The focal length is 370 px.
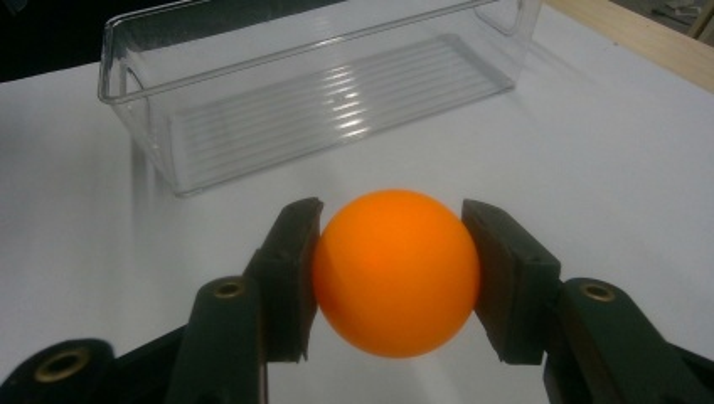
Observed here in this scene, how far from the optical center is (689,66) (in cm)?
30.6

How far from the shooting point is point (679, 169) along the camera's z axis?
0.21 metres

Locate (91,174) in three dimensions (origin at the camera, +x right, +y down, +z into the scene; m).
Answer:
(-0.179, -0.019, 0.246)

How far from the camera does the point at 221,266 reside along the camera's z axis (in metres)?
0.20

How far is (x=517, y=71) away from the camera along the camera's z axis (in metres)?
0.26

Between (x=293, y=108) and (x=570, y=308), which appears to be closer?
(x=570, y=308)

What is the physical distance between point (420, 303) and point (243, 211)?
0.542 ft

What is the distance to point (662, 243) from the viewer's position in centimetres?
18.6

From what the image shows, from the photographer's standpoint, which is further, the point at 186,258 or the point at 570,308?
the point at 186,258

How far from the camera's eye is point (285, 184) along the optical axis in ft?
0.75

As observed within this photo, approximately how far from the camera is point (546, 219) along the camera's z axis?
0.20m

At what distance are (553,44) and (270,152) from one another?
9.86 inches

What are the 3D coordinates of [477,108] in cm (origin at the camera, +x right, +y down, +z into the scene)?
(8.6, -6.6, 26.0)

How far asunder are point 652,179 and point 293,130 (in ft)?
0.73

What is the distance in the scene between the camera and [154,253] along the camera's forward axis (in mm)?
204

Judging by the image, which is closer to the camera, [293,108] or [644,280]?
[644,280]

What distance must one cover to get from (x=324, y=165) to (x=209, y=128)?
0.10 meters

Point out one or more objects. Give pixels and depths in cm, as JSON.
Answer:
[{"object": "orange ball", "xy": [393, 271], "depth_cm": 7.4}]
